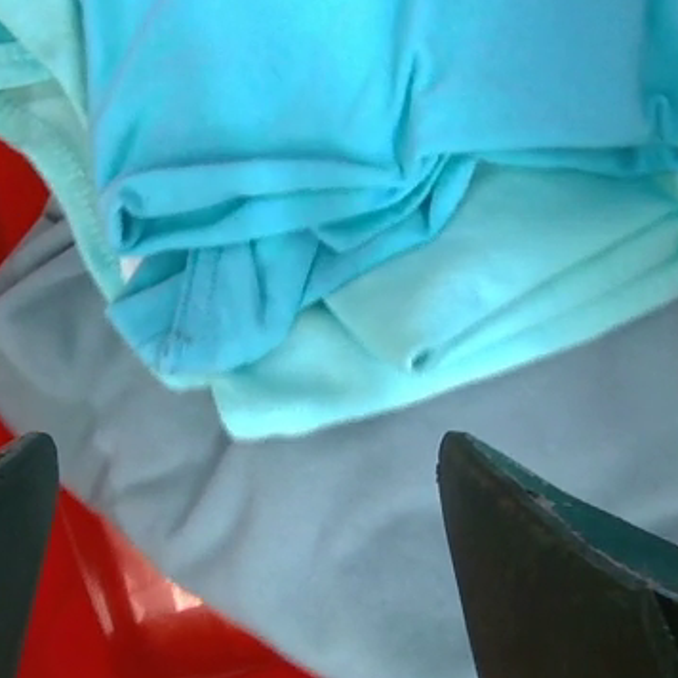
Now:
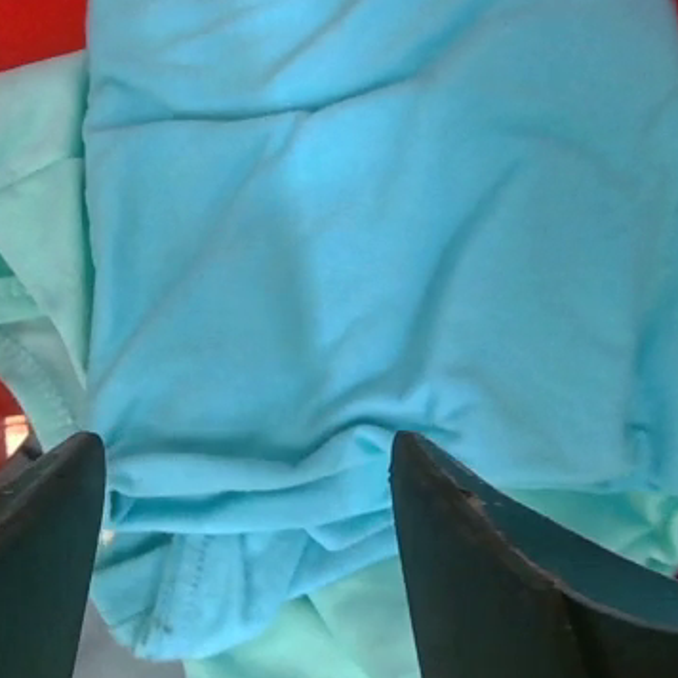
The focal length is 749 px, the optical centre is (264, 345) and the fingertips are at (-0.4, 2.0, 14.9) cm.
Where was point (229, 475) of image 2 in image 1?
[233, 182]
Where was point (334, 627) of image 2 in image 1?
[350, 323]
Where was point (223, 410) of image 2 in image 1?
[219, 119]
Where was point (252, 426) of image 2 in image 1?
[249, 133]
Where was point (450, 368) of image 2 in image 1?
[441, 38]
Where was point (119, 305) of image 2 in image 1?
[107, 34]
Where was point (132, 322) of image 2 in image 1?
[122, 48]
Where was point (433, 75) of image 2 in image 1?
out of view
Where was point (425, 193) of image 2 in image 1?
out of view
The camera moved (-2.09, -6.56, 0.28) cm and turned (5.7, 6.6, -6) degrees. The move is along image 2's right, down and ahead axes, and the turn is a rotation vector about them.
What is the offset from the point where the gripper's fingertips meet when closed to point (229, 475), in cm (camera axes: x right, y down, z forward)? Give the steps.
Match in image 1: (233, 182)
Lens distortion: small
With the camera's turn undone = (233, 182) rotated by (-5.7, -6.6, 6) degrees = (160, 251)
Shift in y = 251 - 475 = -224 px
Pixels from centre = 251 - 345 = -94 px
Depth = (focal length · move down - pixels from centre · move ahead) / shift = (749 · (-6.56) - (-94) · 0.28) / (-224) = (-4913.44 - (-26.32)) / (-224) = -4887.12 / (-224) = 21.8 cm
Right of the camera = (x - centre x) · depth / focal length = (229 - 264) · 21.8 / 749 = -1.0 cm
Down from the camera = (y - centre y) · depth / focal length = (475 - 345) · 21.8 / 749 = 3.8 cm
From the fingertips = (right, down, depth) - fingertips = (-1.0, 3.8, 21.8) - (-0.4, 2.0, 14.9) = (-0.6, 1.8, 6.9) cm
Is that point where the fingertips would close? no
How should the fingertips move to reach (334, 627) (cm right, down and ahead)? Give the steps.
Match in image 1: (350, 323)
Lens distortion: small
With the camera's turn undone = (350, 323) rotated by (-5.7, -6.6, 6) degrees = (261, 402)
Shift in y = 402 - 627 = -225 px
Pixels from centre = 402 - 345 = 57 px
Depth = (focal length · move down - pixels from centre · move ahead) / shift = (749 · (-6.56) - 57 · 0.28) / (-225) = (-4913.44 - 15.96) / (-225) = -4929.4 / (-225) = 21.9 cm
Right of the camera = (x - centre x) · depth / focal length = (334 - 264) · 21.9 / 749 = 2.0 cm
Down from the camera = (y - centre y) · depth / focal length = (627 - 345) · 21.9 / 749 = 8.2 cm
From the fingertips = (right, down, depth) - fingertips = (2.0, 8.2, 21.9) - (-0.4, 2.0, 14.9) = (2.4, 6.2, 7.0) cm
Is that point where the fingertips would close? no
